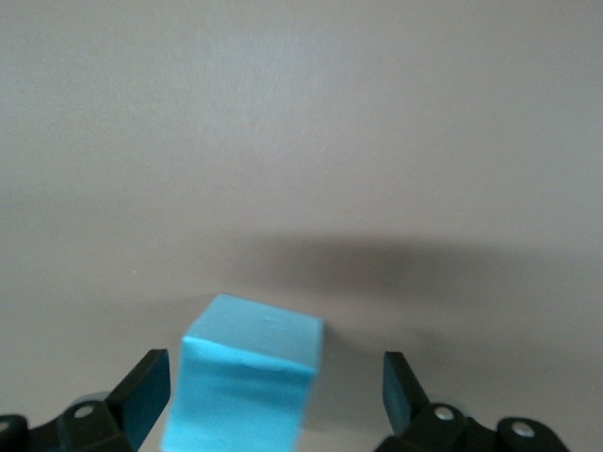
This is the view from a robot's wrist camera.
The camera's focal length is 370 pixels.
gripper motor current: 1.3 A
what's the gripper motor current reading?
The gripper motor current is 1.3 A.

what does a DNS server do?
It translates domain names into IP addresses.

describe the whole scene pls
Two black gripper fingers with visible screws come in from the bottom corners, open around a bright blue block. The surface is plain and grey-beige, with soft shadows to the right of and behind the block. Nothing else is on it.

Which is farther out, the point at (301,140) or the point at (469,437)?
The point at (301,140)

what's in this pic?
A light blue block sits between two black gripper fingers on a plain greyish surface.

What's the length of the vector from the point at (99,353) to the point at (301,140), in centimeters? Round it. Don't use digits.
Nineteen centimetres

